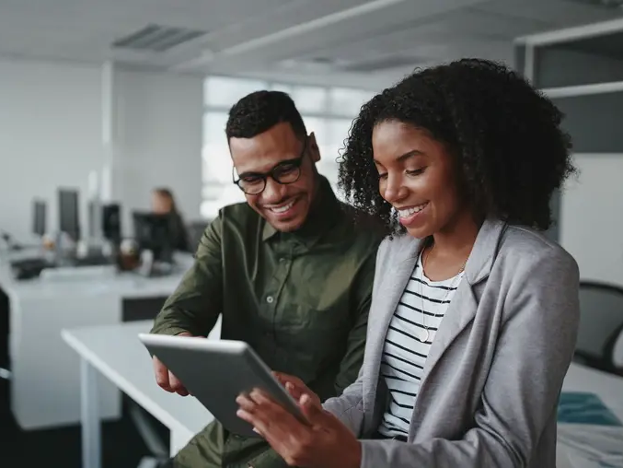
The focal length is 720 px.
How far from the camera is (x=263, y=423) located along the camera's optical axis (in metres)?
1.06

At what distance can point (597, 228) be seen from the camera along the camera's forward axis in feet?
21.1

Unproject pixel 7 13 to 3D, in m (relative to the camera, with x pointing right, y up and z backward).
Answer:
(-2.40, 1.74, -5.61)

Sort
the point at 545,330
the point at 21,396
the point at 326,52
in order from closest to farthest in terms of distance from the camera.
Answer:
the point at 545,330 < the point at 21,396 < the point at 326,52

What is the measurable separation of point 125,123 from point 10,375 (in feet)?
14.6

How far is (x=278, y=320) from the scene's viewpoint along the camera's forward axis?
1718mm

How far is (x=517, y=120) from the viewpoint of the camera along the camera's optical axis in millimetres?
1181

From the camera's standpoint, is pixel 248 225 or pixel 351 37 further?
pixel 351 37

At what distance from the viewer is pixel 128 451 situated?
385cm

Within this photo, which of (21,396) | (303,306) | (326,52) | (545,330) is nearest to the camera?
(545,330)

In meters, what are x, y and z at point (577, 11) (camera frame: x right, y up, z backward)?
(1.98, 1.65, -5.42)

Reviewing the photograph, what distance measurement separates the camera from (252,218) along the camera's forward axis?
185cm

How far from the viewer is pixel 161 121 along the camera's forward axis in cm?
888

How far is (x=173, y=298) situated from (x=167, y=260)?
147 inches

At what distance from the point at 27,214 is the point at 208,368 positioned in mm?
7678

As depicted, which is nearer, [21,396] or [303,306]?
[303,306]

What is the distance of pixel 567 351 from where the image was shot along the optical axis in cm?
112

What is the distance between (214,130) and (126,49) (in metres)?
2.21

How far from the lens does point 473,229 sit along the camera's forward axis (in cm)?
128

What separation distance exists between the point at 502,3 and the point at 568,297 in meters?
4.41

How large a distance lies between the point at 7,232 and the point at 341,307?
723 centimetres

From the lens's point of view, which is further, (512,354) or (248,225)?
(248,225)

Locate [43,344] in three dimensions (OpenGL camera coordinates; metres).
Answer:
(-1.60, -0.66, -4.25)
